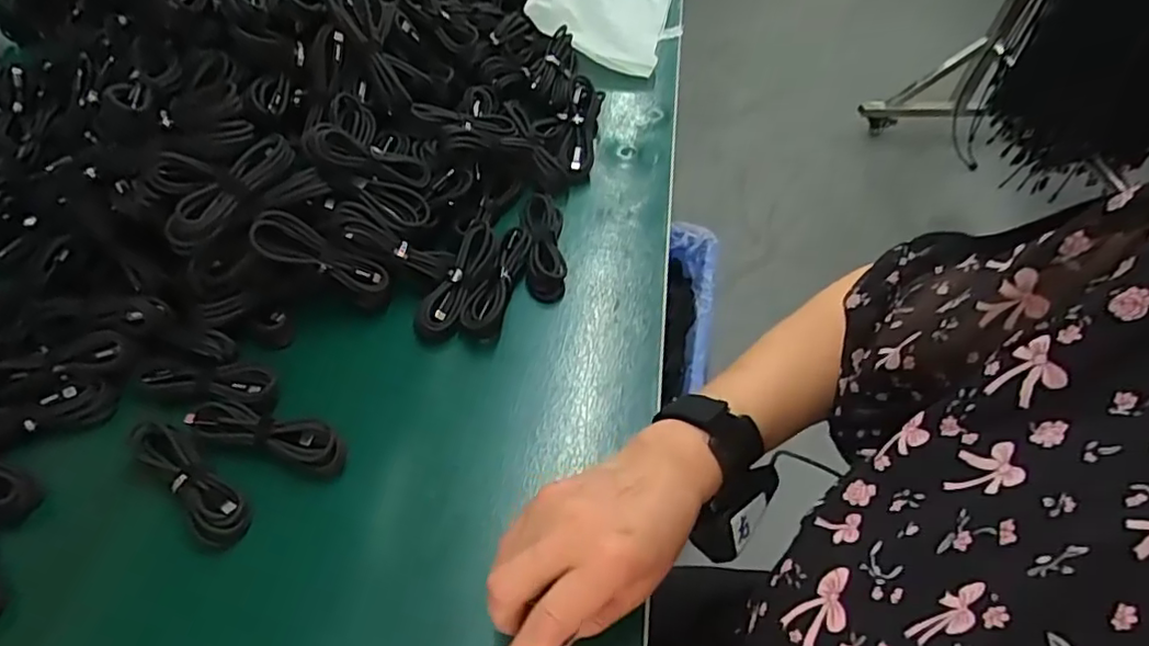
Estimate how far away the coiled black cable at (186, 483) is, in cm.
43.8
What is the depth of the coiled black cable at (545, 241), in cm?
57.7
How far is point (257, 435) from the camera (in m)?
0.452
